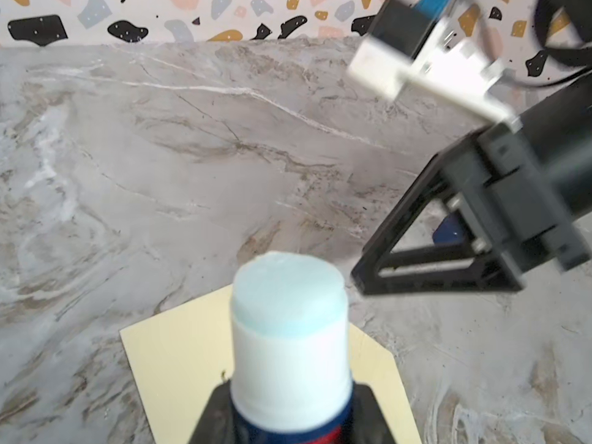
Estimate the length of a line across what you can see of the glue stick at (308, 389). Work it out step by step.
Actual size ≈ 2.4 cm
Edge pixels: (231, 389), (352, 389)
Size in pixels = 352 − 231 = 121 px
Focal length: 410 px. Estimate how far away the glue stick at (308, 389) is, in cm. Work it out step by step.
Depth = focal length × actual size / size in pixels = 410 × 2.4 / 121 = 8.1 cm
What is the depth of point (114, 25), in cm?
53.0
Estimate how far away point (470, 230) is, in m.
0.194
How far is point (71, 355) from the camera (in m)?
0.265
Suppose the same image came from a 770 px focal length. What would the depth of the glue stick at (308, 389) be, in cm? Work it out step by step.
Depth = focal length × actual size / size in pixels = 770 × 2.4 / 121 = 15.3 cm
